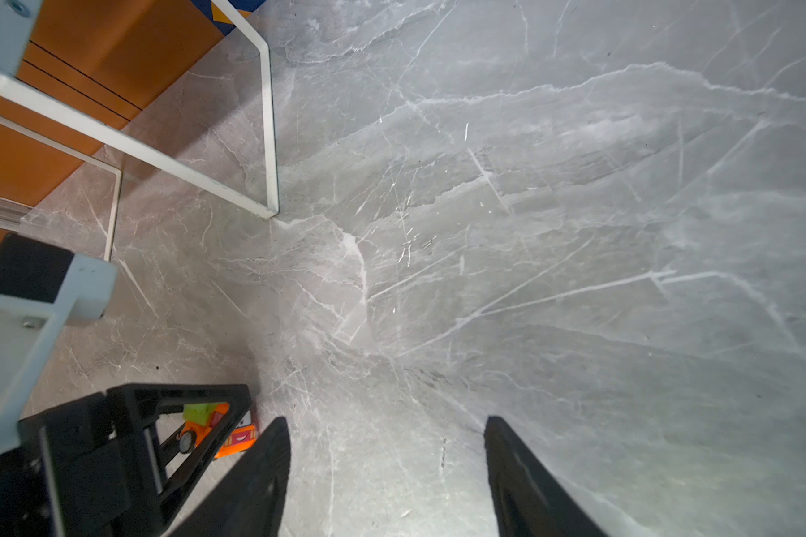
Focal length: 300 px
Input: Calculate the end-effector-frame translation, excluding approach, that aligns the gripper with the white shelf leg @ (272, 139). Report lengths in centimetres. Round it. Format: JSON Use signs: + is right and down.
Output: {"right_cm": -10, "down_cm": -5}
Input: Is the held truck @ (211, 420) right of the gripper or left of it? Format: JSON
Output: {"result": "left"}
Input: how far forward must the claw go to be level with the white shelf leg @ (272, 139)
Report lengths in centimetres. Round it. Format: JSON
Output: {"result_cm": 24}
